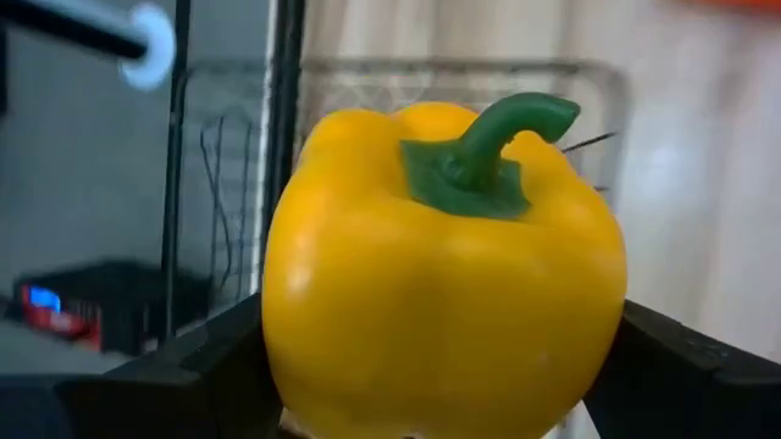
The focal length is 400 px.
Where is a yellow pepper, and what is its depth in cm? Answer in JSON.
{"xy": [446, 273], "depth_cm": 6.6}
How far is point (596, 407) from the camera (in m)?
0.09
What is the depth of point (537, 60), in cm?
30.7
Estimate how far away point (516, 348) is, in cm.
7.0
